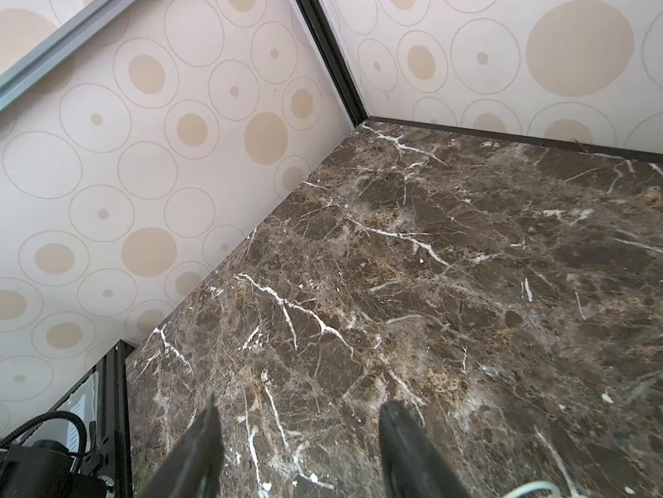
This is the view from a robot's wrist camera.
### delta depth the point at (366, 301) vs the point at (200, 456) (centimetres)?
35.8 cm.

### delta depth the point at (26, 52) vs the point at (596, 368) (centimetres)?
13.3 cm.

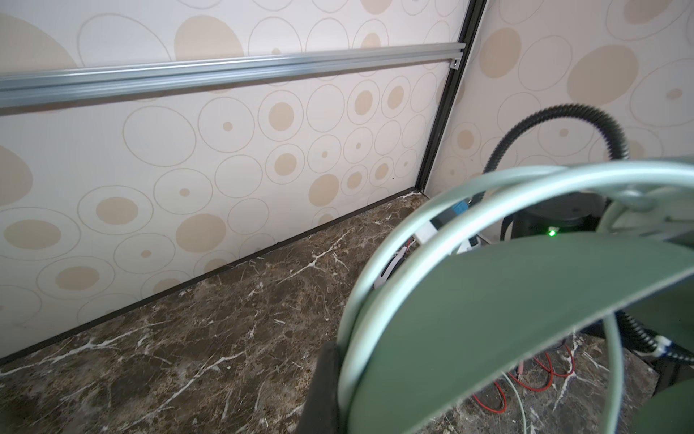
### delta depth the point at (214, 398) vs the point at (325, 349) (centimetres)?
34.9 cm.

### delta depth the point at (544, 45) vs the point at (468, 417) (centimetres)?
12.2 cm.

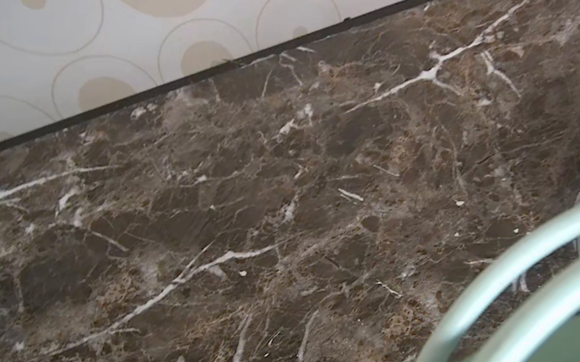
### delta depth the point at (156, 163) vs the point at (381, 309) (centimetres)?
12.7 cm.

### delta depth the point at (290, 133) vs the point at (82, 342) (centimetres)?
6.5 cm.

